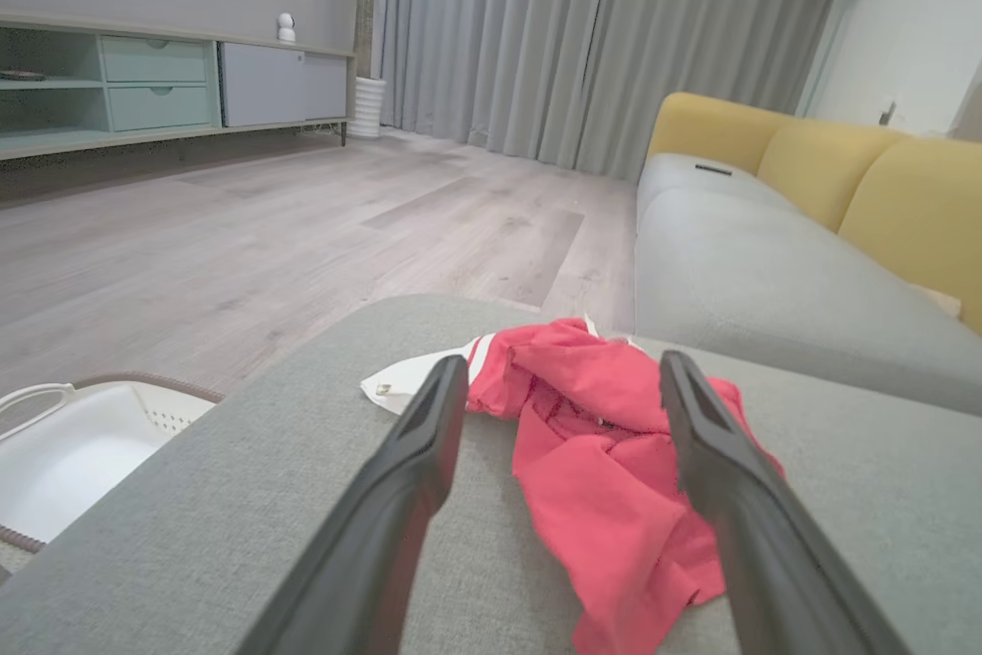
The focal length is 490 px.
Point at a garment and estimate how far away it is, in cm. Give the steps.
Location: (566, 380)
Edges: (535, 325), (670, 626)
Apparent span = sqrt((670 - 535)^2 + (626 - 325)^2) = 330 px
True span ≈ 19.1 cm
Distance = focal length * true span / apparent span = 490 * 19.1 / 330 = 28.4 cm
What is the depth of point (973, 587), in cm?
26.7
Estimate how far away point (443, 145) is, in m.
3.532
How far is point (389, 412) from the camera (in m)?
0.326
